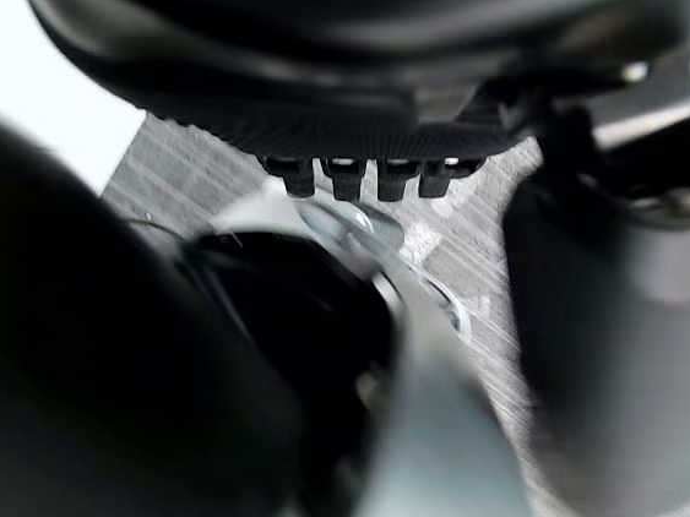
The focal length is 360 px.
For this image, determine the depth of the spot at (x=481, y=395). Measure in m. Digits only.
0.079
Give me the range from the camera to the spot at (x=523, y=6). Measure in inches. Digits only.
1.4
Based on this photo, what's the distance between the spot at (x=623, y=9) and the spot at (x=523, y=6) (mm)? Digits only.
10
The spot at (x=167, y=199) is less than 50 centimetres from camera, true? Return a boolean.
false
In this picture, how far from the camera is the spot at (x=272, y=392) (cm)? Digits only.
7.8
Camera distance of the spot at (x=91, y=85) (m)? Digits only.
0.504
